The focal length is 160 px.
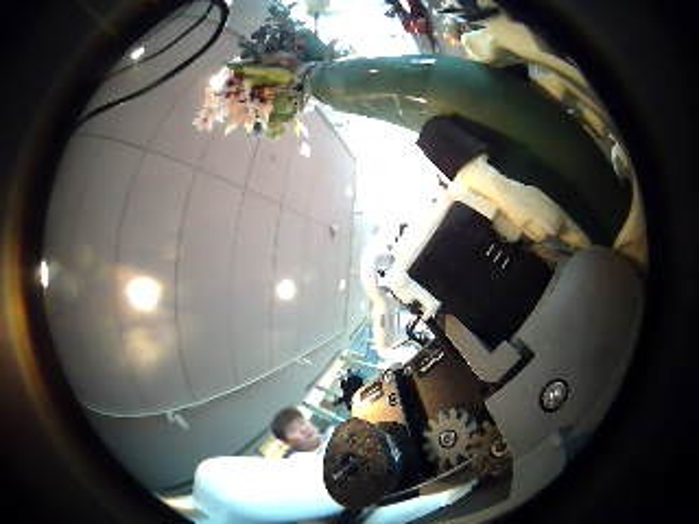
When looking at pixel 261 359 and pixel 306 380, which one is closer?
pixel 261 359

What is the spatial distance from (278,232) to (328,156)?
2.300 meters

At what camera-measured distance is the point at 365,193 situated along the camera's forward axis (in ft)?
16.088

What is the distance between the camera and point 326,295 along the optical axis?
316.7 centimetres

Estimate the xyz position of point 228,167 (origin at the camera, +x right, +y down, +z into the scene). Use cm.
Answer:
(-132.3, -103.4, 147.3)

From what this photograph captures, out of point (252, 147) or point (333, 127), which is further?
point (333, 127)

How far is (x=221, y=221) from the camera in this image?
4.786 ft

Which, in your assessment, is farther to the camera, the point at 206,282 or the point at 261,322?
the point at 261,322

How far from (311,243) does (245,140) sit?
1.842 metres

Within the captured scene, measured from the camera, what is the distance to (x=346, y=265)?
389.7 cm

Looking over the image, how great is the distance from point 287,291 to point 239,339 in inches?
36.36

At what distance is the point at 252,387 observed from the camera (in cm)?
152.6

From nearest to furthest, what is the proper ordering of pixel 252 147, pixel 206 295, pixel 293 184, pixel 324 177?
pixel 206 295, pixel 252 147, pixel 293 184, pixel 324 177

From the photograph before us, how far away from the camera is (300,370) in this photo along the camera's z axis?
2.356 meters

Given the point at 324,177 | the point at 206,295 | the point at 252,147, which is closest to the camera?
the point at 206,295

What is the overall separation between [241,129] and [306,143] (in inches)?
54.49

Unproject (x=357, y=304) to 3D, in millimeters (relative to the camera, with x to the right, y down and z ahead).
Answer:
(341, 1306, 4551)

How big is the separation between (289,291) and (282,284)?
163 mm

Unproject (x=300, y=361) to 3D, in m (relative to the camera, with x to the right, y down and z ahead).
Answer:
(-0.729, 1.688, 2.384)

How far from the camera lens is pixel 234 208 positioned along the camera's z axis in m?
1.589

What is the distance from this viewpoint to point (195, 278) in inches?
47.13

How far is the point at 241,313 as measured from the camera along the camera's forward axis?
1.607 metres

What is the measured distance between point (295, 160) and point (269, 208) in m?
1.060
